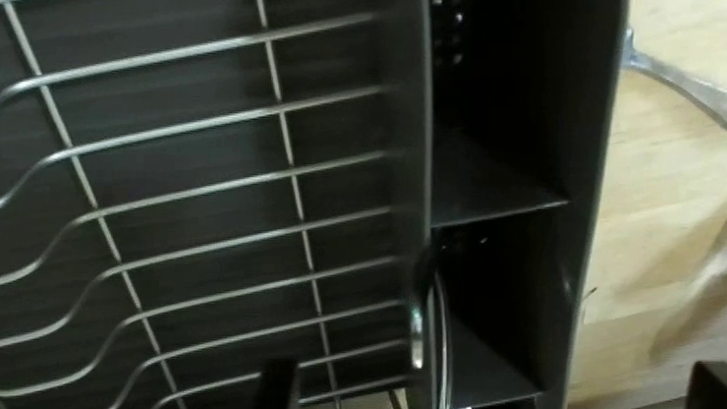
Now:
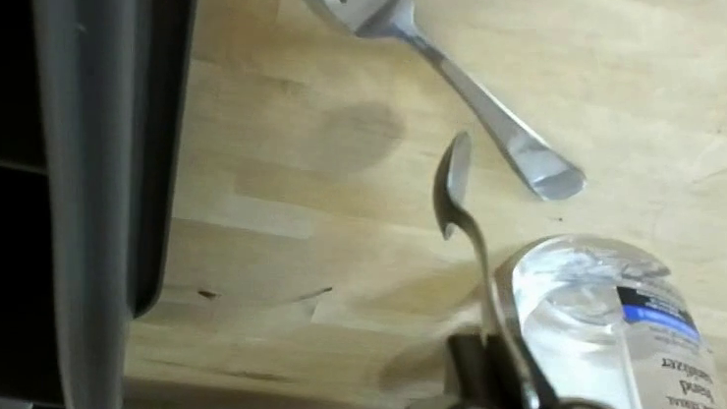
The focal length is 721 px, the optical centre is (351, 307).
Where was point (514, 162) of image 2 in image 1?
[725, 122]
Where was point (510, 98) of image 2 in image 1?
[709, 73]
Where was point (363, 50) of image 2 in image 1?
hidden
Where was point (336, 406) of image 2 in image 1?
[615, 398]
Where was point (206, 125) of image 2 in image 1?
hidden
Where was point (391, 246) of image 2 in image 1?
[637, 232]
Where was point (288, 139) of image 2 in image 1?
hidden
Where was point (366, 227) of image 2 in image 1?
[616, 223]
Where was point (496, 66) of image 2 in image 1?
[693, 54]
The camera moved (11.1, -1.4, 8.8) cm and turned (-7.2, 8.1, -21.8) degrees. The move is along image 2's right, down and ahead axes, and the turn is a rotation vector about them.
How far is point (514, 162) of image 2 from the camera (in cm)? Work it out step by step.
In image 1: (725, 122)
Lens distortion: small
With the camera's turn undone = (725, 122) rotated by (7.2, -8.1, 21.8) degrees = (670, 170)
Parallax in x = 670 - 514 = 156 px
Pixels from centre = 670 - 351 = 319 px
Depth = (focal length · move right - pixels from centre · move ahead) / parallax = (721 · 11.1 - 319 · 8.8) / 156 = (8003.1 - 2807.2) / 156 = 5195.9 / 156 = 33.3 cm
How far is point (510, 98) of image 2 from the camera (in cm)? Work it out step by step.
In image 1: (709, 73)
Lens distortion: small
With the camera's turn undone = (709, 73) rotated by (7.2, -8.1, 21.8) degrees = (676, 119)
Parallax in x = 676 - 510 = 166 px
Pixels from centre = 676 - 351 = 325 px
Depth = (focal length · move right - pixels from centre · move ahead) / parallax = (721 · 11.1 - 325 · 8.8) / 166 = (8003.1 - 2860) / 166 = 5143.1 / 166 = 31.0 cm
